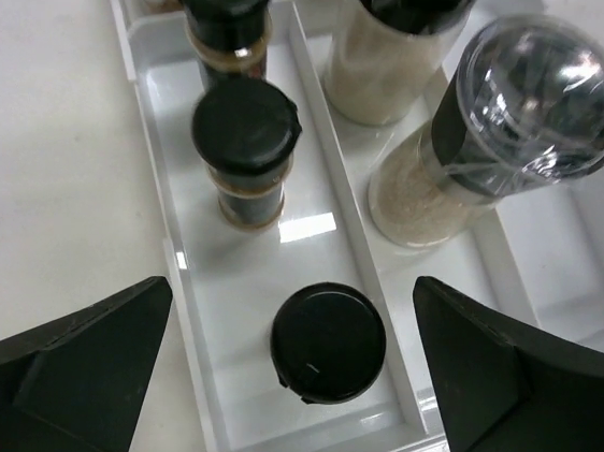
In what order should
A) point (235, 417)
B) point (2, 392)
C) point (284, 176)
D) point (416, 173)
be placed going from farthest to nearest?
1. point (235, 417)
2. point (416, 173)
3. point (284, 176)
4. point (2, 392)

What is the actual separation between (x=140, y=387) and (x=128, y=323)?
0.022m

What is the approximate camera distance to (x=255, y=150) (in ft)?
0.513

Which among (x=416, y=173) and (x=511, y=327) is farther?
(x=416, y=173)

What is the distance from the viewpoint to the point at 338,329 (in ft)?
0.468

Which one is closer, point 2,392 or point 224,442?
point 2,392

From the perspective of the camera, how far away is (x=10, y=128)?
0.262 meters

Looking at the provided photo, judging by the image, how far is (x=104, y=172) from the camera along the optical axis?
0.855 feet

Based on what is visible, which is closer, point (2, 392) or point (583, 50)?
point (2, 392)

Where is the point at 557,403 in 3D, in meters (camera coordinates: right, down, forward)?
(0.041, 0.028, 0.065)

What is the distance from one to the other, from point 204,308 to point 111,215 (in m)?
0.081

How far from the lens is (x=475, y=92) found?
141 millimetres

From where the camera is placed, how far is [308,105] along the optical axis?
0.280 metres

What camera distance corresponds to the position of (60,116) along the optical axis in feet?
0.875

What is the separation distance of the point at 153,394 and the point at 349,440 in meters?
0.114

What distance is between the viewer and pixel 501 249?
0.816 feet

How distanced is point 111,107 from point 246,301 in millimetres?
153

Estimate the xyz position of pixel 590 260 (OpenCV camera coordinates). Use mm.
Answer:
(192, 23, 275)

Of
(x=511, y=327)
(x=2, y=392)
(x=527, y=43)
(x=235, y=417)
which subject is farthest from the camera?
(x=235, y=417)

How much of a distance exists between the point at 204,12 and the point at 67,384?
0.478 ft

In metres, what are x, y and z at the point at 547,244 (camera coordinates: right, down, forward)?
(0.163, 0.012, 0.275)

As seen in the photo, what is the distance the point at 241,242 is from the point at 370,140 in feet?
0.356

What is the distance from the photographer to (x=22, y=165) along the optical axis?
25.7 centimetres
